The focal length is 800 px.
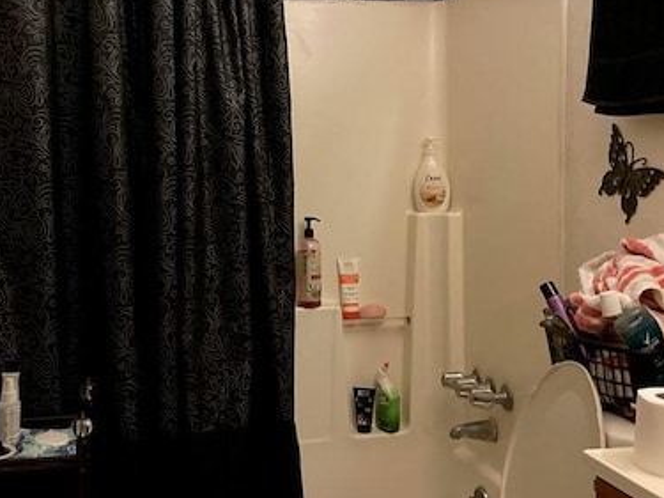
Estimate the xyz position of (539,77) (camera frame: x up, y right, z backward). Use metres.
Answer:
(0.43, 0.52, -2.06)

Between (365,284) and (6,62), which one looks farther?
(365,284)

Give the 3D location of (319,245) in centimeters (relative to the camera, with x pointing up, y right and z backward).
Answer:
(1, -4, -245)

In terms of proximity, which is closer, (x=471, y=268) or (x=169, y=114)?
(x=169, y=114)

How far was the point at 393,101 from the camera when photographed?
2.52 meters

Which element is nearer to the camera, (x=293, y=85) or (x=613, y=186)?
(x=613, y=186)

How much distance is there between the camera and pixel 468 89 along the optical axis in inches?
95.5

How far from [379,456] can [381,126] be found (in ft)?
3.35

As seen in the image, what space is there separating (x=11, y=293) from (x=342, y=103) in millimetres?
1161

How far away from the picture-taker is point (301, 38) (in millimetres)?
2425

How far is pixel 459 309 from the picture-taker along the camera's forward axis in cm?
253

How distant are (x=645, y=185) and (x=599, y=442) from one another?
540mm

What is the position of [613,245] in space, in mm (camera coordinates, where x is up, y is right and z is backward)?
(9, 620, -1817)

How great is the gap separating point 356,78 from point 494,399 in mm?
1038

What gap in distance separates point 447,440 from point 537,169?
0.93 meters

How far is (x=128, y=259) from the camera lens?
1831 millimetres

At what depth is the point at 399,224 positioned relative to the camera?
8.38 feet

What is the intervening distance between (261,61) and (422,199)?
0.79 m

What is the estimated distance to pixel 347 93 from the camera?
97.5 inches

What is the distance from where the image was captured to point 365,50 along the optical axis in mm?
2481

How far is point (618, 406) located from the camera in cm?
149
